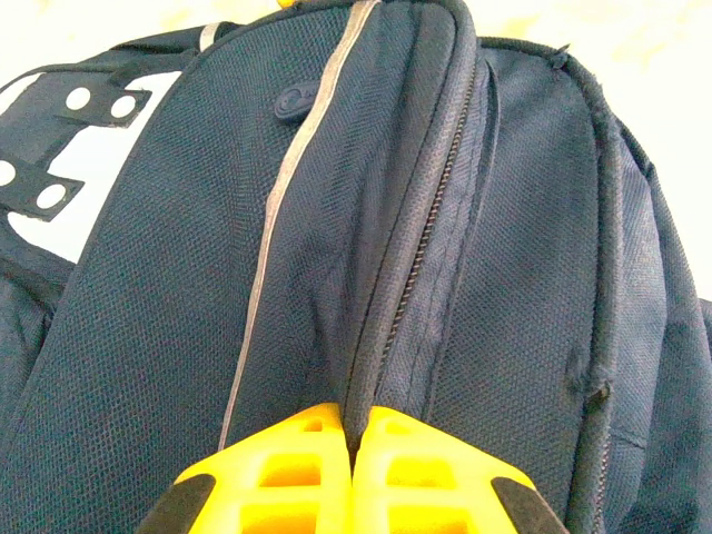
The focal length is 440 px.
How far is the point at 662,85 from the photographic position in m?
0.263

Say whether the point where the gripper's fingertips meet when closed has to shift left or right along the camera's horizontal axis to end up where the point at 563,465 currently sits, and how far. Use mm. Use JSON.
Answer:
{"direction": "right", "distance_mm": 45}

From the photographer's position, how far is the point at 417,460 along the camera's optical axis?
0.232 ft

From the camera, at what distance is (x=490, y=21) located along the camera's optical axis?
0.321 meters

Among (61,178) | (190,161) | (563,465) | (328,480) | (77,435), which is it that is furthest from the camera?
(61,178)

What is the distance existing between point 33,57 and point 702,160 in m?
0.624

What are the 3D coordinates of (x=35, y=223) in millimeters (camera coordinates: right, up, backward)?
(-149, 23, -205)

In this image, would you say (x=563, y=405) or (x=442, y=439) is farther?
(x=563, y=405)

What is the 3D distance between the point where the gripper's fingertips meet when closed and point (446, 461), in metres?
0.029

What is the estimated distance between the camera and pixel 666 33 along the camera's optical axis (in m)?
0.276

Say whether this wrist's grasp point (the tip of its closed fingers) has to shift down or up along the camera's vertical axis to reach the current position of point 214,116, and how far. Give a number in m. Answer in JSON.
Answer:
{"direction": "up", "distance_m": 0.096}

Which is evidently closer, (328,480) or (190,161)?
(328,480)

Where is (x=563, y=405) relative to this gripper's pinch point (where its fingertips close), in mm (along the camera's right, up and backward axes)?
(47, 4, -3)

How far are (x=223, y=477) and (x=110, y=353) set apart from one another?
0.108 m

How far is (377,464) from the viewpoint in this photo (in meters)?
0.067

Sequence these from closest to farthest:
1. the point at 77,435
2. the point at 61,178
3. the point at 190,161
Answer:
the point at 77,435 → the point at 190,161 → the point at 61,178

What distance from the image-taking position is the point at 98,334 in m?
0.154

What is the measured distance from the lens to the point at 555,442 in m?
0.095

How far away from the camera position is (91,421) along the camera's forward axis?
144mm

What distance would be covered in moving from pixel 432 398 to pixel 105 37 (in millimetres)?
532

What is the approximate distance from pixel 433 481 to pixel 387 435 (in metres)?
0.011

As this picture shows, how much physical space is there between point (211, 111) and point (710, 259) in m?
0.247

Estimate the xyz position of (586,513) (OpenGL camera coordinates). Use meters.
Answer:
(0.049, -0.050, -0.089)

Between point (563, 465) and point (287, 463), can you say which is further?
point (563, 465)

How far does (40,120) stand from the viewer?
24.4cm

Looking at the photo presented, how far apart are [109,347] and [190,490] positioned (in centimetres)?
10.9

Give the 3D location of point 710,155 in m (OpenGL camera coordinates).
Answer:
(0.199, 0.064, -0.239)
